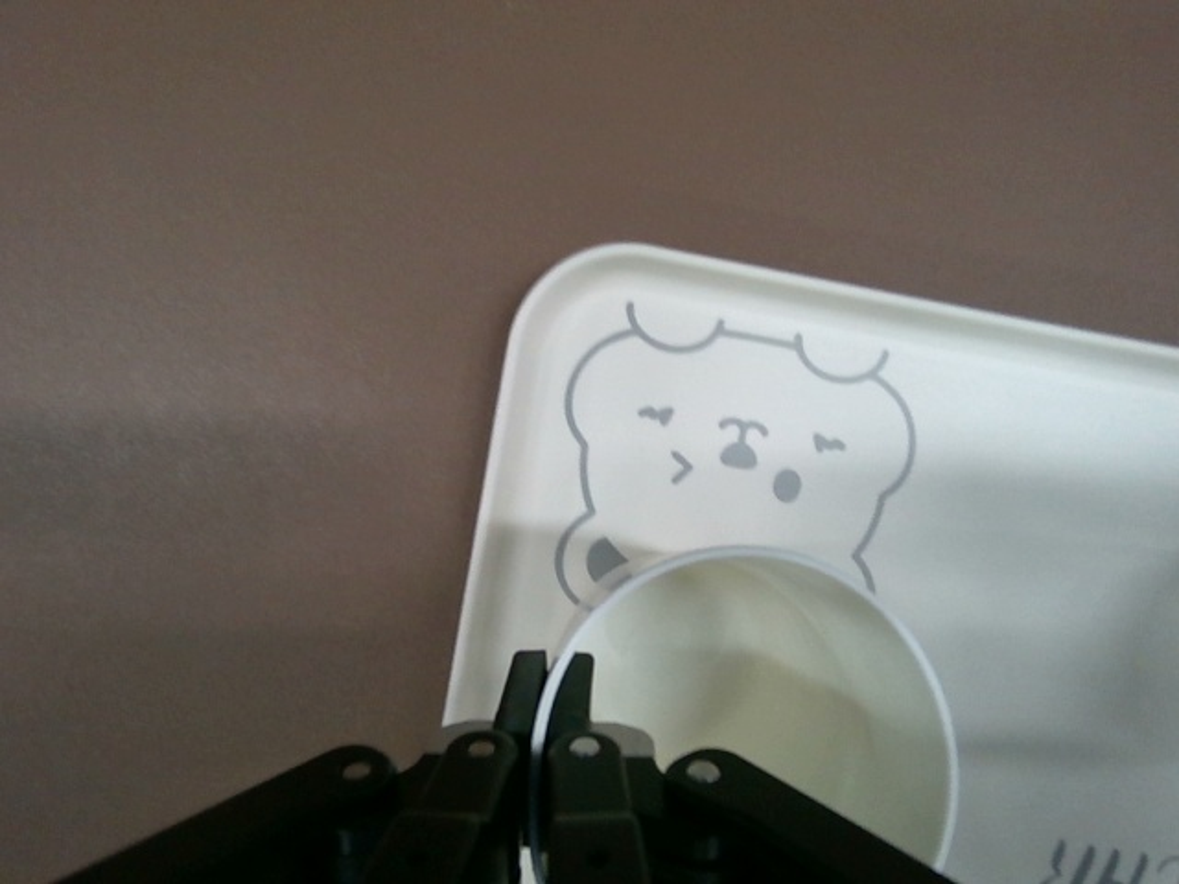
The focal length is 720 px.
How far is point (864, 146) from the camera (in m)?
0.215
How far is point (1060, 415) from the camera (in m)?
0.214
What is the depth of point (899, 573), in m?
0.210
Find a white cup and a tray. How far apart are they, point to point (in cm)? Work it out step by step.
White cup: at (750, 652), depth ≈ 20.2 cm
Tray: at (980, 461), depth ≈ 21.2 cm
Offset in the image plane ≈ 9.0 cm
Depth offset = 21.2 - 20.2 = 1.0 cm
Straight-line distance = √(offset in the image plane² + depth offset²) = √(9.0² + 1.0²) = 9.1 cm
